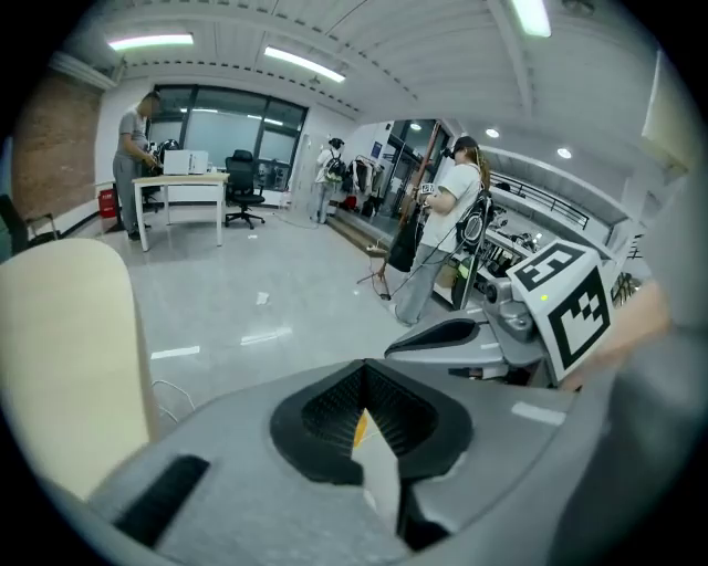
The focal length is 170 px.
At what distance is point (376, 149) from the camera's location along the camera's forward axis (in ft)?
12.761

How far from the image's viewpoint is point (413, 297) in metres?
1.288

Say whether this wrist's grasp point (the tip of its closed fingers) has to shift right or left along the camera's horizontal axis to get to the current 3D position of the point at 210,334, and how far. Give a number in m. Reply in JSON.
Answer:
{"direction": "left", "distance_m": 0.859}

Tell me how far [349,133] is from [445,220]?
13.457 feet

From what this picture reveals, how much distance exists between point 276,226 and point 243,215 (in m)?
0.532

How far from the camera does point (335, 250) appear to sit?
7.710ft

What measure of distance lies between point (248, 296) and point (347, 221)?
2957 millimetres

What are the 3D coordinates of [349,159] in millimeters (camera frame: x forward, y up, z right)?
(3705, 3132, -263)

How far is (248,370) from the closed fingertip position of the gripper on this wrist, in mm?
897

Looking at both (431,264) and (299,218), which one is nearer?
(431,264)

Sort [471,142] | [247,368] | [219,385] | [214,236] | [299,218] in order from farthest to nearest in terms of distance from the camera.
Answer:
[299,218] > [214,236] > [471,142] > [247,368] > [219,385]

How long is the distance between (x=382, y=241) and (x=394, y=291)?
1.309 metres

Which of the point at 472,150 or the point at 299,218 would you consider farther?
the point at 299,218

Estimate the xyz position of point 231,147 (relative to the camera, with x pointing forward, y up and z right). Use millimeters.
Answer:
(2404, 2812, -2653)

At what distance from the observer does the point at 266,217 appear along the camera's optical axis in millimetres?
2766

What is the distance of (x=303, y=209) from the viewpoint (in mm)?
3444

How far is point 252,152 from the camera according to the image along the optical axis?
2.704 metres

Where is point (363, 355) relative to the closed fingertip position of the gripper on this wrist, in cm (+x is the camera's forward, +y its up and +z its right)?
(90.5, -41.4, 1.8)

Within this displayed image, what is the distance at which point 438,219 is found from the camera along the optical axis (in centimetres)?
99.8

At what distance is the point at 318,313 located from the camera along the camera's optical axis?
120.4 centimetres

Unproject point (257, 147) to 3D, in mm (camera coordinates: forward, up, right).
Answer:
(2701, 2922, -2207)

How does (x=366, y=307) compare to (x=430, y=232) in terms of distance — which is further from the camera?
(x=366, y=307)

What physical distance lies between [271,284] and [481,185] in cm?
170.2

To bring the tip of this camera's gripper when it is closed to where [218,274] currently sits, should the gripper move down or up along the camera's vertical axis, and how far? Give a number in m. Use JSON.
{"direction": "up", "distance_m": 0.117}

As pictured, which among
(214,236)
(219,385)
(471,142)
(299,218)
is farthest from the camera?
(299,218)

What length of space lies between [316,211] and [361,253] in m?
1.522

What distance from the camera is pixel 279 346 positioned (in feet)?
2.868
